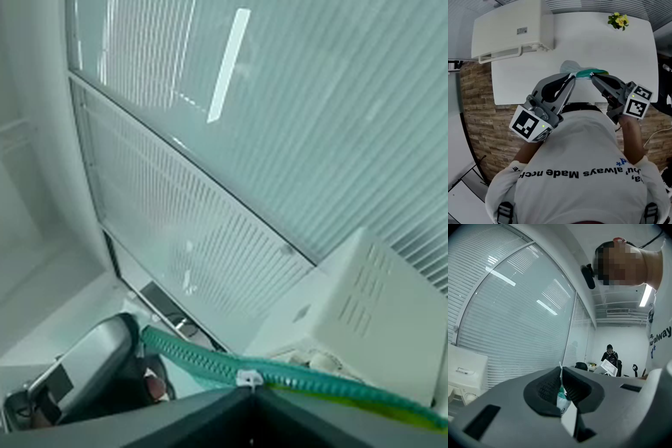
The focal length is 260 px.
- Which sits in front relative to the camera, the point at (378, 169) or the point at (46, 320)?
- the point at (378, 169)
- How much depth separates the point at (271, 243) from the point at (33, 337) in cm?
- 132.5 cm
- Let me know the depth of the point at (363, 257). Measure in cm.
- 40.3 cm
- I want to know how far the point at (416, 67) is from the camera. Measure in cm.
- 32.2 cm
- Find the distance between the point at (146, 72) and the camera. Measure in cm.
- 70.2 cm
